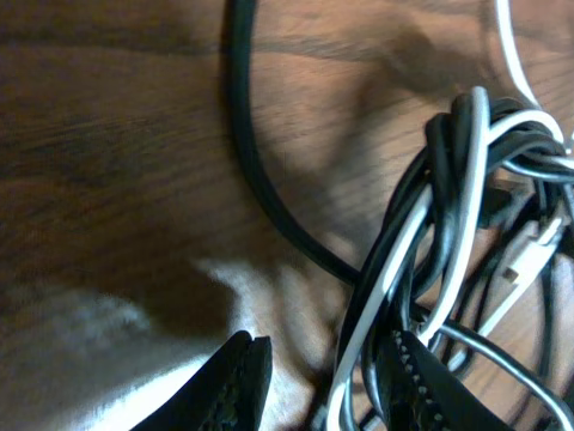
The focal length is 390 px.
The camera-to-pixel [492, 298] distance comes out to 0.185 m.
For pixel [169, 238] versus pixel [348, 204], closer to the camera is pixel [169, 238].
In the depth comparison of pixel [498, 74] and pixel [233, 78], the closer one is pixel [233, 78].
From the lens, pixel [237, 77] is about 0.080 m away.
